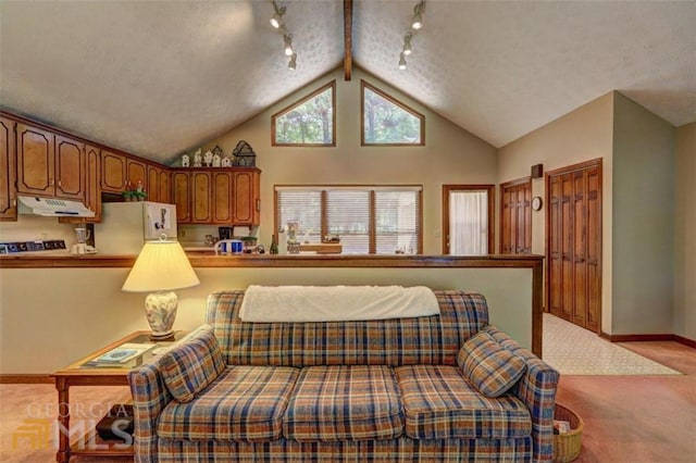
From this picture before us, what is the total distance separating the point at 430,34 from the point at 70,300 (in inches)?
181

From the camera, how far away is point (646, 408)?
8.49 ft

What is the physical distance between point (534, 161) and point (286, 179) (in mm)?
4076

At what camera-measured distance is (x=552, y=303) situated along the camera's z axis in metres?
5.16

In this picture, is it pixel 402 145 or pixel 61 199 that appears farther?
pixel 402 145

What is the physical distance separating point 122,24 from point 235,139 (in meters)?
3.36

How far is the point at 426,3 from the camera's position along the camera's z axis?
12.8ft

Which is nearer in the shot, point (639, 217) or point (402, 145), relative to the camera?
point (639, 217)

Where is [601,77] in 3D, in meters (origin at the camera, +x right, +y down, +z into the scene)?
(2.65, -1.61, 3.82)

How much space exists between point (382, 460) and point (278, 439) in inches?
19.5

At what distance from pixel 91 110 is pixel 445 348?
4.34 meters

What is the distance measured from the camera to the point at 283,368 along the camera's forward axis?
220 centimetres

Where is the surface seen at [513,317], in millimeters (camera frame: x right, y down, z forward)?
(1294, 675, 2850)

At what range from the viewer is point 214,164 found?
20.5ft

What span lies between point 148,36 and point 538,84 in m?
4.31

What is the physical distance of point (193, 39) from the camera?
3.80 meters

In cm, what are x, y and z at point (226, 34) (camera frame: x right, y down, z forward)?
(-133, -217, 402)

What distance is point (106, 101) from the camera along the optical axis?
4.00m

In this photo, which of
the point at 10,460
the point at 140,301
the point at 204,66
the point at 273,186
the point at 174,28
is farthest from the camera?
the point at 273,186

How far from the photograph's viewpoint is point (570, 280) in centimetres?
473

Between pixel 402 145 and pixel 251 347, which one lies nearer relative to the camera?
pixel 251 347

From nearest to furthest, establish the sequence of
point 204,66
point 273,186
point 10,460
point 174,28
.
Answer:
point 10,460 → point 174,28 → point 204,66 → point 273,186

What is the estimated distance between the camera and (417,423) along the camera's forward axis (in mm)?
1688
